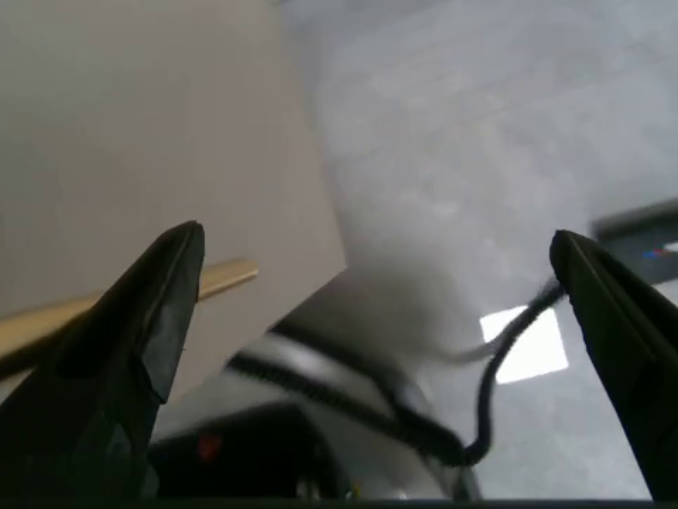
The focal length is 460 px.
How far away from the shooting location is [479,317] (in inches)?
28.87

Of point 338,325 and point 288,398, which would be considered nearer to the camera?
point 288,398

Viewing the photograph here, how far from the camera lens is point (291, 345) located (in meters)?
0.549

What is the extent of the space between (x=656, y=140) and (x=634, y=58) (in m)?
0.122

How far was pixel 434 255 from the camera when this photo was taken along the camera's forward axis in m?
0.726

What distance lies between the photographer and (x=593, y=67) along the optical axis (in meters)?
0.659

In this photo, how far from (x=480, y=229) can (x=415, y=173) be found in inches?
5.24

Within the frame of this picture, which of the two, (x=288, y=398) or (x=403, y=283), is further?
(x=403, y=283)

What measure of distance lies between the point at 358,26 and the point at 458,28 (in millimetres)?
150

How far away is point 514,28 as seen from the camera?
2.191 ft

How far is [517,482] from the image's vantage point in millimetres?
772

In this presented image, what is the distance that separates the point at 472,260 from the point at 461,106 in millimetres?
236

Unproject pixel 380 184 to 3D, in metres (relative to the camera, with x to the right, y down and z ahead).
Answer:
(0.066, -0.110, 0.728)

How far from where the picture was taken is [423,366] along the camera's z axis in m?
0.763

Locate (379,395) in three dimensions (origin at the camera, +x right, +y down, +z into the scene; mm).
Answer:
(48, 166, 544)

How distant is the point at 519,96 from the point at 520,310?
32.5cm

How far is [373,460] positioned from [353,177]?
411mm

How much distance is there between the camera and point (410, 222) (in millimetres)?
727

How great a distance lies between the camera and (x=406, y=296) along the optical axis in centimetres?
74.6

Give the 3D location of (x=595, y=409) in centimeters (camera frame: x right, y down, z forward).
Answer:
(40.6, 24.5, 72.0)
